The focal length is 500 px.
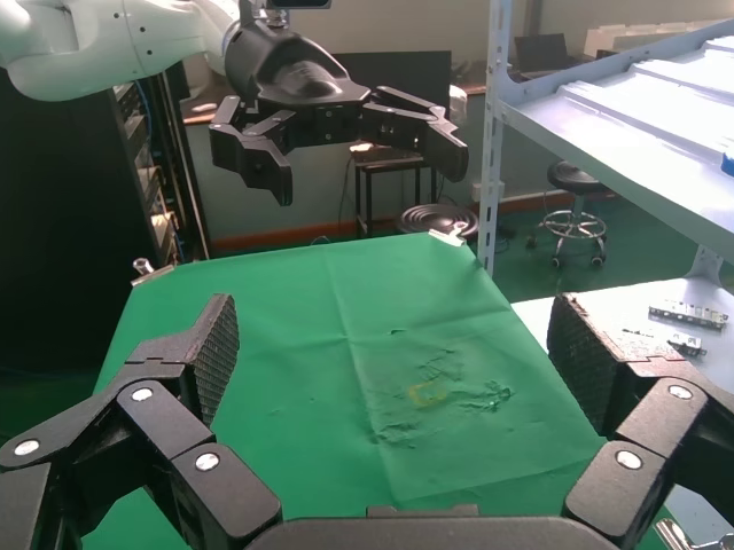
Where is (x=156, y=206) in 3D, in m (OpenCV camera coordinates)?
(-0.744, -0.241, 1.766)

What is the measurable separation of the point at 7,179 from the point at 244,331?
46.12 inches

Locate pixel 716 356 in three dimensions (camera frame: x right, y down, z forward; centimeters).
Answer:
(47.7, 11.2, 67.6)

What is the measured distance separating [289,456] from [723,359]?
1.934 ft

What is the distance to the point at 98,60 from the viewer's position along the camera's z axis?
1.652 ft

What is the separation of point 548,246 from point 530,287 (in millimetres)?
305

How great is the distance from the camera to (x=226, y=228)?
7.292ft

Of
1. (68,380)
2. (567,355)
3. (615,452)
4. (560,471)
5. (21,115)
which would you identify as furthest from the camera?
(68,380)

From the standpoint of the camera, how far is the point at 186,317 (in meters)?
0.693

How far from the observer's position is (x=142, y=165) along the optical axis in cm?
160.5

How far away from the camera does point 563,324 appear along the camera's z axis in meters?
0.147

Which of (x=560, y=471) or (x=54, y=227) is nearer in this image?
(x=560, y=471)

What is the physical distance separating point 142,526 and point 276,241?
6.203 ft

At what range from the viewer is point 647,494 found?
0.237 ft

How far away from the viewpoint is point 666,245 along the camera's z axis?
2.002 metres

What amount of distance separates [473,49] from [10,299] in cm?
214.4

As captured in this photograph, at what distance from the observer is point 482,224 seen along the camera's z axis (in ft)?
2.566

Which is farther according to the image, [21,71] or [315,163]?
[315,163]

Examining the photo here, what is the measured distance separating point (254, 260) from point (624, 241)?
174.9cm

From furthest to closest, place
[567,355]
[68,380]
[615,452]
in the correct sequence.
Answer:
[68,380]
[567,355]
[615,452]

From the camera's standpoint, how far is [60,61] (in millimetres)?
501

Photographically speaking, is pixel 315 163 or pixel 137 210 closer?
pixel 137 210

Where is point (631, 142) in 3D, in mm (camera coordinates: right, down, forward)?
(311, -156, 587)
